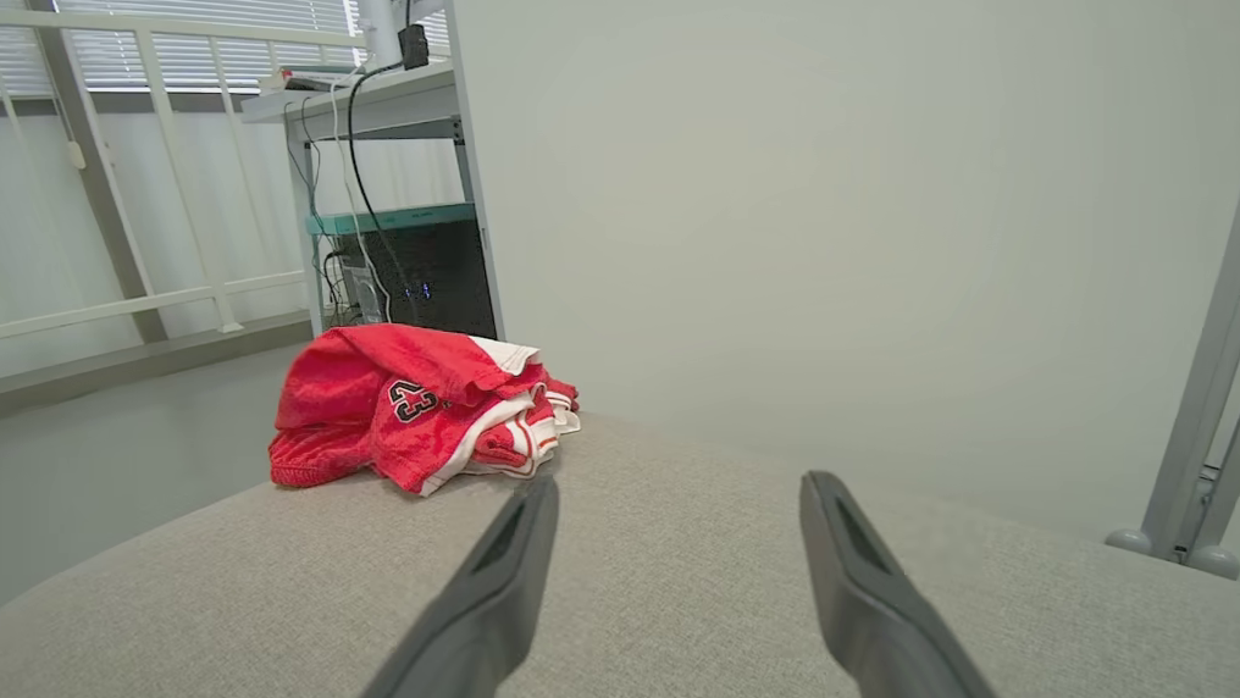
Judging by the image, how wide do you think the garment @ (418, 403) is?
Close to 0.129 m.
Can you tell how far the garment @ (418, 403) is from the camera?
0.450 m.
